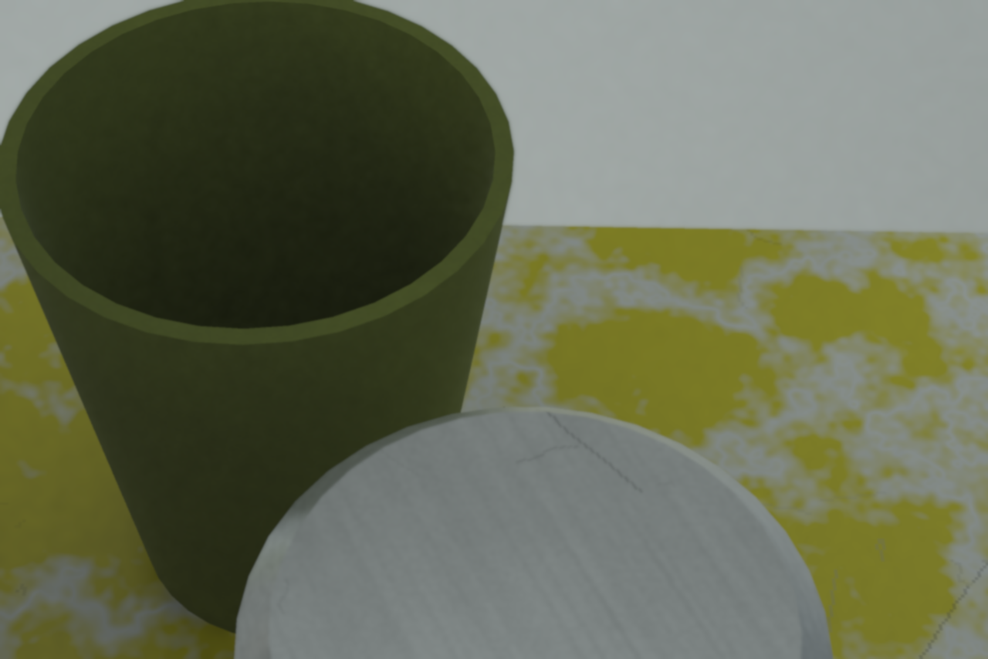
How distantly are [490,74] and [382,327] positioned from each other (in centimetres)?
113.0

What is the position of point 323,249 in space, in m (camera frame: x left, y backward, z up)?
(0.032, -0.349, 0.015)

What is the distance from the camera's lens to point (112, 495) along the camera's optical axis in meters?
0.364

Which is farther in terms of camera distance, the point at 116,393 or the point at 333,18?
the point at 333,18

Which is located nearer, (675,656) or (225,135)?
(675,656)

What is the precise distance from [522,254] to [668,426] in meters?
0.056

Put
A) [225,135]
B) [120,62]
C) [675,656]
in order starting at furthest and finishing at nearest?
1. [225,135]
2. [120,62]
3. [675,656]

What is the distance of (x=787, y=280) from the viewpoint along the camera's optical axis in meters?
0.408

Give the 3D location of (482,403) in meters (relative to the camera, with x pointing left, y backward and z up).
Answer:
(0.002, -0.382, -0.015)

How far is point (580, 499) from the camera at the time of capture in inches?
8.48

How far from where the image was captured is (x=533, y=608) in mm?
205

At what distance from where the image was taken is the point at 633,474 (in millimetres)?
218

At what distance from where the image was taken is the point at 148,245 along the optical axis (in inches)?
13.20

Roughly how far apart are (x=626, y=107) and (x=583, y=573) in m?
1.174

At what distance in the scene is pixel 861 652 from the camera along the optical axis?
0.345 m

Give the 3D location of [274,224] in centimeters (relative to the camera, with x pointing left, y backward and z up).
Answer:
(4.0, -34.6, 1.9)

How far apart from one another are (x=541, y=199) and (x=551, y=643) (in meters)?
1.103

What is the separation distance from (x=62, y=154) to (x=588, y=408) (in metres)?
0.126

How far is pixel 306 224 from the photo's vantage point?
0.346 m

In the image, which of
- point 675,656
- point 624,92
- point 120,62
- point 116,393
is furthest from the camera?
point 624,92

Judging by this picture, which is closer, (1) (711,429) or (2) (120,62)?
(2) (120,62)

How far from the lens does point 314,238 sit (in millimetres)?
348

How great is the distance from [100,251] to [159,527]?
0.048m
